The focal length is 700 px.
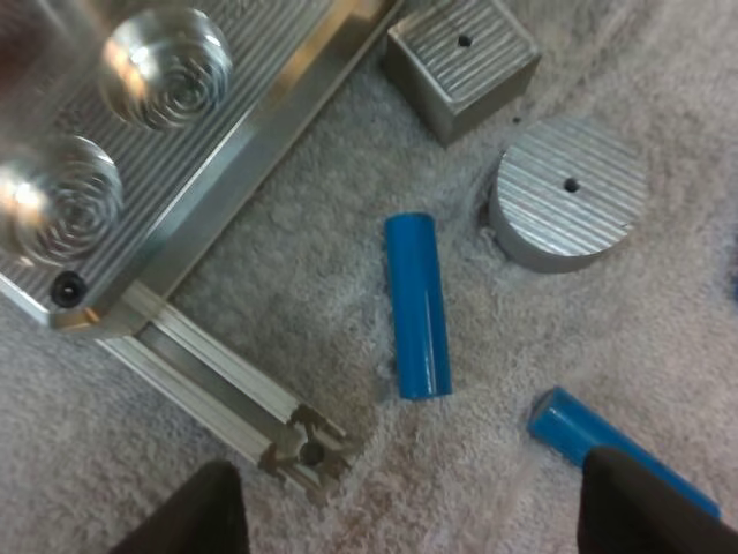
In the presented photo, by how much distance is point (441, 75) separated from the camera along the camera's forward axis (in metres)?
0.244

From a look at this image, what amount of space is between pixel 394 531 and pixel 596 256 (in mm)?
117

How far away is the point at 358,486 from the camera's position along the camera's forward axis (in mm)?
245

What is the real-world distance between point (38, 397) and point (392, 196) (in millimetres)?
147

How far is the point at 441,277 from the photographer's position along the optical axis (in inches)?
10.20

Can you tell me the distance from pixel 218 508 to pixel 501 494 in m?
0.168

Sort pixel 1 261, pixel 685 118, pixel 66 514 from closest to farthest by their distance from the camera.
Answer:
pixel 1 261
pixel 66 514
pixel 685 118

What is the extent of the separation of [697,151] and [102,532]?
0.256 metres

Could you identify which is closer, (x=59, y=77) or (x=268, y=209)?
(x=59, y=77)

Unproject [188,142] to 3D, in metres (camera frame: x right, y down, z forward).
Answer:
(-0.058, -0.044, 0.212)

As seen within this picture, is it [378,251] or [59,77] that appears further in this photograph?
[378,251]

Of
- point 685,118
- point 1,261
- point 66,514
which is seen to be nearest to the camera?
point 1,261

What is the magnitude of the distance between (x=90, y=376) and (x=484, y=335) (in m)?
0.143

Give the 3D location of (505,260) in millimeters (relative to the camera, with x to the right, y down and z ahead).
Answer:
(45, -11, 260)

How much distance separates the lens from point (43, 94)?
21.5 centimetres

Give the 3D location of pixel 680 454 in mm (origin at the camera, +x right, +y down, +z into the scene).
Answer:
(103, 57, 246)

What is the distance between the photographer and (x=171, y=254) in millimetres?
219

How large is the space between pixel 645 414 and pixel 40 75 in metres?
0.227

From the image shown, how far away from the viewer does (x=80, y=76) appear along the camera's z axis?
0.708 feet

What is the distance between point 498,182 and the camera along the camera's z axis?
0.238m

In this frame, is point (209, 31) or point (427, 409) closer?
point (209, 31)

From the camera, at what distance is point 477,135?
0.886 feet

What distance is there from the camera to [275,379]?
0.244 metres
